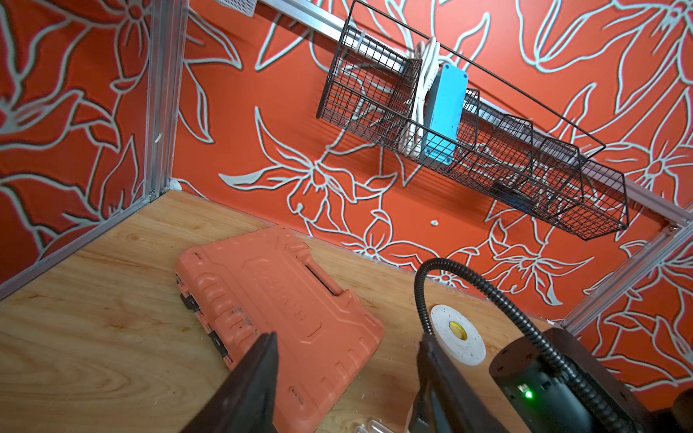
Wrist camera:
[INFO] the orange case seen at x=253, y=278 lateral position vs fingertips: left: 138 mm
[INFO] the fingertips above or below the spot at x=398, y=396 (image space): above
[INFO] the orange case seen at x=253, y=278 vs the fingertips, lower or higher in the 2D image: higher
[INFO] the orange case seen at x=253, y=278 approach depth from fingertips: 204 mm
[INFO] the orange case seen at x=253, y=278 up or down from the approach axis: down
